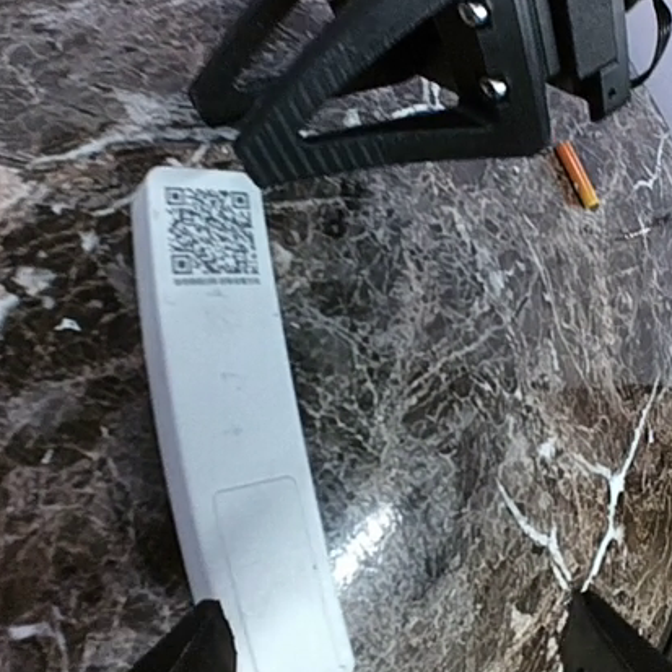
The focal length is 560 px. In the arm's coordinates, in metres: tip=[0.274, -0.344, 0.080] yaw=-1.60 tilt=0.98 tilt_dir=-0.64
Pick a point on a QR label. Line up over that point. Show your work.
QR label: pixel (210, 222)
Going straight down, the gripper lands at: (272, 595)
Error right in the image ≈ -0.024 m
Error up in the image ≈ 0.097 m
Image right, in the arm's axes = (cos(yaw), sin(yaw)) = (cos(-1.60), sin(-1.60)) = (-0.029, -1.000)
Image up, in the arm's axes = (-sin(yaw), cos(yaw)) = (1.000, -0.029)
Move = error right · image right + error up · image up = -0.024 · (-0.029, -1.000) + 0.097 · (1.000, -0.029) = (0.098, 0.021) m
Goal = tip + move = (0.274, -0.344) + (0.098, 0.021) = (0.372, -0.323) m
Distance to move = √(0.098² + 0.021²) = 0.100 m
Lined up before the move (within 0.02 m)? 0.100 ≥ 0.02, so no
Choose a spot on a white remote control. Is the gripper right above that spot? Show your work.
White remote control: pixel (246, 514)
Going straight down, the gripper lands at: (272, 595)
Error right in the image ≈ -0.008 m
Error up in the image ≈ 0.021 m
Image right, in the arm's axes = (cos(yaw), sin(yaw)) = (cos(-1.60), sin(-1.60)) = (-0.029, -1.000)
Image up, in the arm's axes = (-sin(yaw), cos(yaw)) = (1.000, -0.029)
Move = error right · image right + error up · image up = -0.008 · (-0.029, -1.000) + 0.021 · (1.000, -0.029) = (0.021, 0.007) m
Goal = tip + move = (0.274, -0.344) + (0.021, 0.007) = (0.295, -0.337) m
Distance to move = √(0.021² + 0.007²) = 0.022 m
Lined up (within 0.02 m)? 0.022 ≥ 0.02, so no
